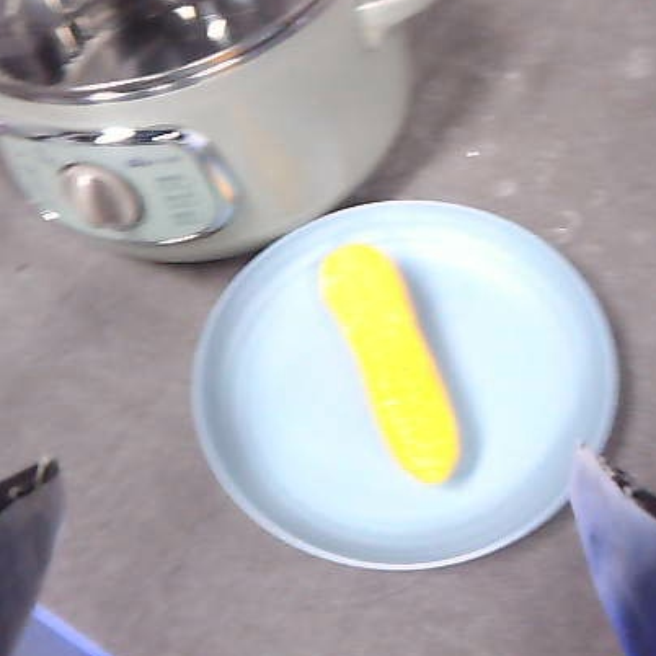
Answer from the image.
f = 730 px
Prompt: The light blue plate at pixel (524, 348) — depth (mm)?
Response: 367

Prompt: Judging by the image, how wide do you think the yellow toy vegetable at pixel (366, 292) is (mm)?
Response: 34

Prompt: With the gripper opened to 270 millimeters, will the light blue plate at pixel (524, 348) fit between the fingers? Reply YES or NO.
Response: YES.

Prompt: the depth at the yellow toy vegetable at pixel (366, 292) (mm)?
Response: 359

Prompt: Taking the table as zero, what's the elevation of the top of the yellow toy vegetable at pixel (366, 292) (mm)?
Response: 39

